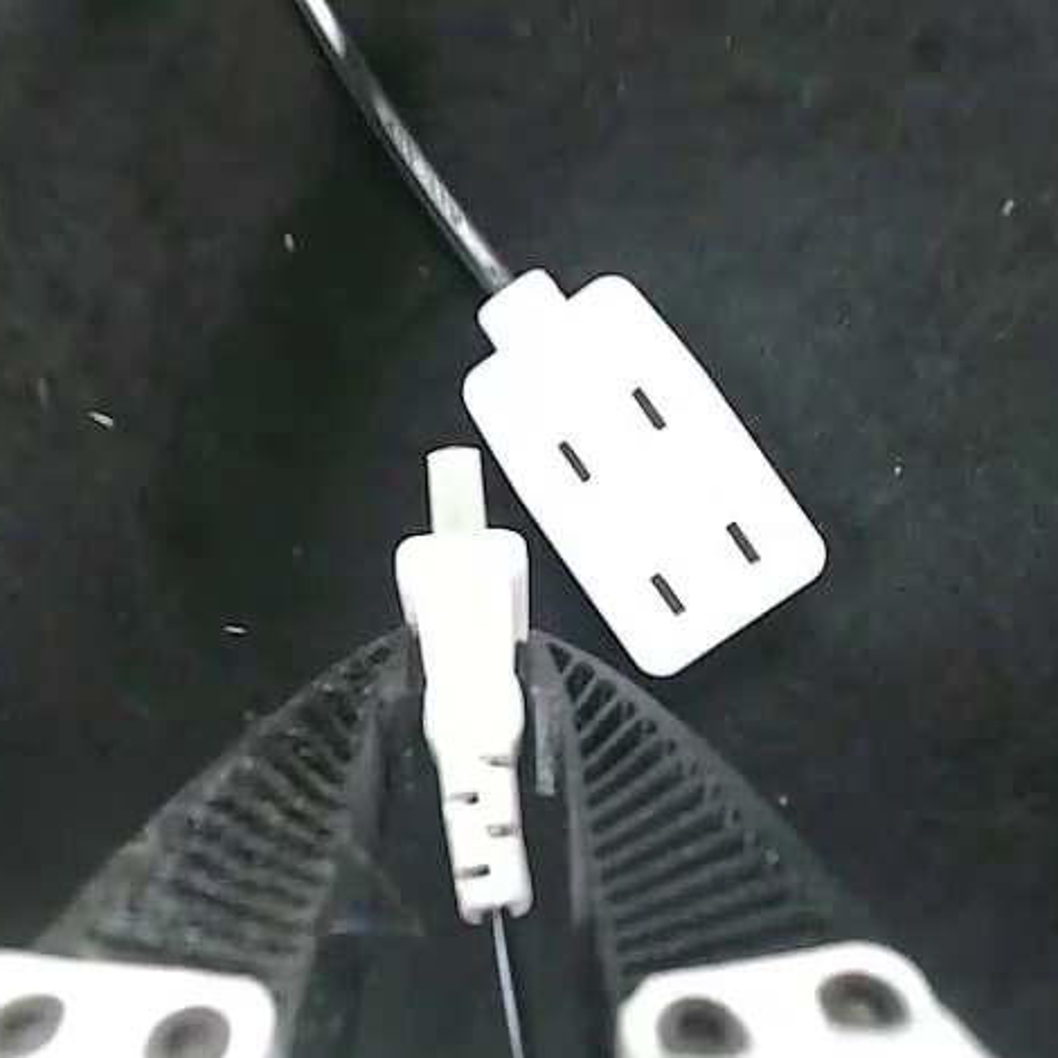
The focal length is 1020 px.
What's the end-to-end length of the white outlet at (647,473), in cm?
The actual length of the white outlet at (647,473) is close to 5.9 centimeters.
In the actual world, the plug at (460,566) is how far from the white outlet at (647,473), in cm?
A string stretched from the plug at (460,566) to the white outlet at (647,473) would measure 3.2 centimeters.
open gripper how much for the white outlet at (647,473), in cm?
A grasp on the white outlet at (647,473) requires a jaw opening of about 3.2 centimeters.
